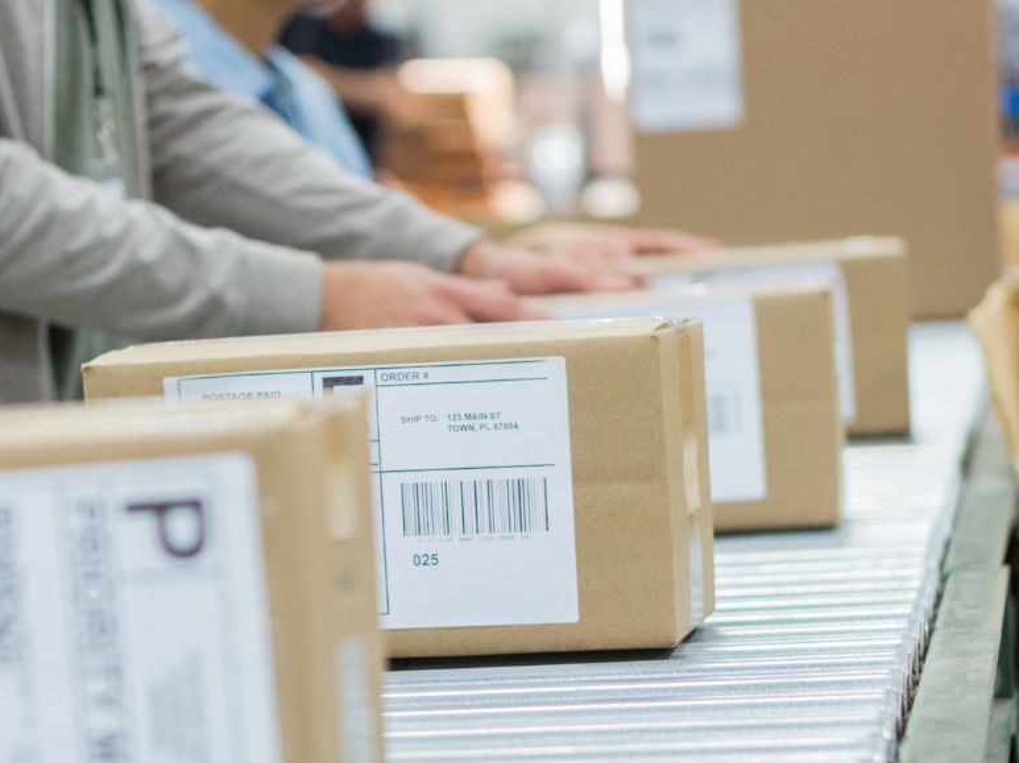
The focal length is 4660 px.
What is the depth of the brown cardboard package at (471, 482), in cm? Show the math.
Endpoints: (84, 399), (704, 376)
Actual span ≈ 22.4 cm
Span in pixels = √((704 - 84)² + (399 - 376)²) = 620 px
Distance = focal length × actual span / span in pixels = 4660 × 22.4 / 620 = 168.4 cm
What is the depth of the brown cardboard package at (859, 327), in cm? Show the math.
Endpoints: (651, 281), (908, 281)
Actual span ≈ 12.6 cm
Span in pixels = 908 - 651 = 257 px
Distance = focal length × actual span / span in pixels = 4660 × 12.6 / 257 = 228.5 cm
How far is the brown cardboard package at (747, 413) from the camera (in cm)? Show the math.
Endpoints: (550, 308), (833, 308)
Actual span ≈ 11.9 cm
Span in pixels = 833 - 550 = 283 px
Distance = focal length × actual span / span in pixels = 4660 × 11.9 / 283 = 196.0 cm
